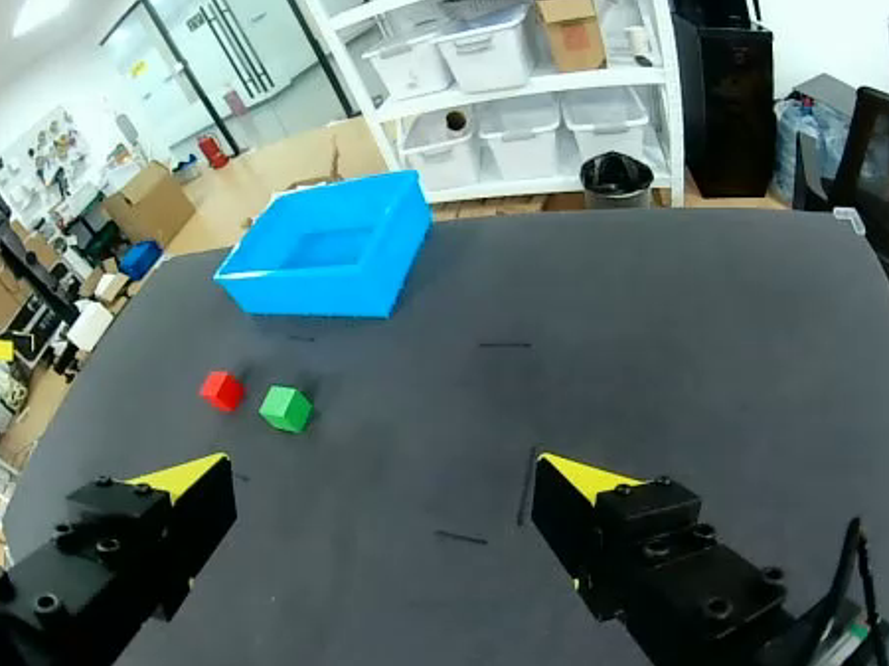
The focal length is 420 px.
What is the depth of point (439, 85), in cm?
132.5
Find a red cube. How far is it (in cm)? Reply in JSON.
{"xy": [222, 390], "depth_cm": 40.1}
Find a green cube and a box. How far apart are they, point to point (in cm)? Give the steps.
Green cube: pixel (283, 410), depth: about 34.6 cm
Box: pixel (317, 295), depth: about 42.5 cm
Offset in the image plane: about 10.3 cm
Depth offset = 42.5 - 34.6 = 7.9 cm
Total distance = sqrt(offset in the image plane^2 + depth offset^2) = sqrt(10.3^2 + 7.9^2) = 13.0 cm
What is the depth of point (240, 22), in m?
2.86
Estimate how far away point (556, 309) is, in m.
0.34
